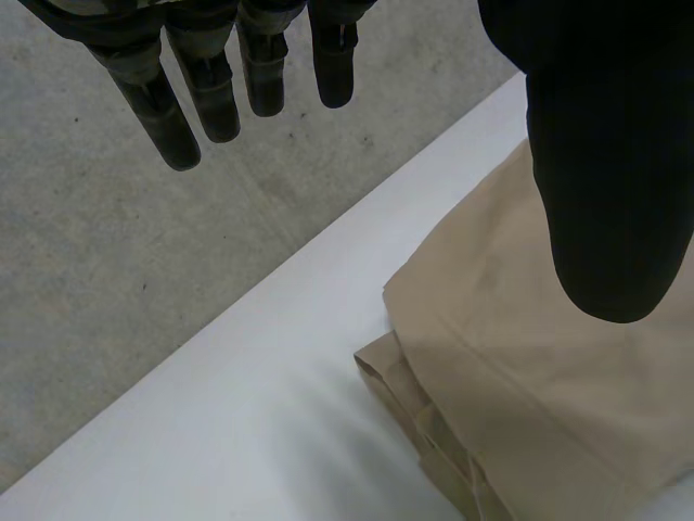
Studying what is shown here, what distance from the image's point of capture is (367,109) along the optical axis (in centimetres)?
72.9

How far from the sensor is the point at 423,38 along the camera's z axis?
2.512 feet

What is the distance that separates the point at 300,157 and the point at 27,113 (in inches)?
14.06

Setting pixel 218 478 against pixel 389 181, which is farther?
pixel 389 181

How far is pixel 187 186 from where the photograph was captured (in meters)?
0.61

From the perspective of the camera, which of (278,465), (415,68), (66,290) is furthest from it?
(415,68)

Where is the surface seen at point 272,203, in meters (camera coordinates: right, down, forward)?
(-0.118, -0.095, 0.668)

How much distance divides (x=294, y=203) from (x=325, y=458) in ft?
1.41

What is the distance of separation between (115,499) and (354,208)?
0.50 meters

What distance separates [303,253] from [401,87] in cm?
35.4

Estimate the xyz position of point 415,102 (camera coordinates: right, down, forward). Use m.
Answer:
(0.124, -0.294, 0.774)

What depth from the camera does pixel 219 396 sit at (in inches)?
18.41

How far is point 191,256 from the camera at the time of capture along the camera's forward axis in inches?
24.39

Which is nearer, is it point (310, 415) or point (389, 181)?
point (310, 415)

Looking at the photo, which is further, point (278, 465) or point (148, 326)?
point (148, 326)

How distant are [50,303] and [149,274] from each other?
0.401 ft

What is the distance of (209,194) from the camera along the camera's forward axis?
0.62m

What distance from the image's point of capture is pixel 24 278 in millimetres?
529

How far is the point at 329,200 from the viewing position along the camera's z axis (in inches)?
28.06

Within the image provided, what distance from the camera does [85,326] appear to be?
56.6 cm

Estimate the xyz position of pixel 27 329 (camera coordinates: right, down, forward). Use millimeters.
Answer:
(-407, 83, 536)

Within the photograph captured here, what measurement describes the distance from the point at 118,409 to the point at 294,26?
60.8cm

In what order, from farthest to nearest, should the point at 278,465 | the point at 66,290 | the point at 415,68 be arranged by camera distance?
1. the point at 415,68
2. the point at 66,290
3. the point at 278,465
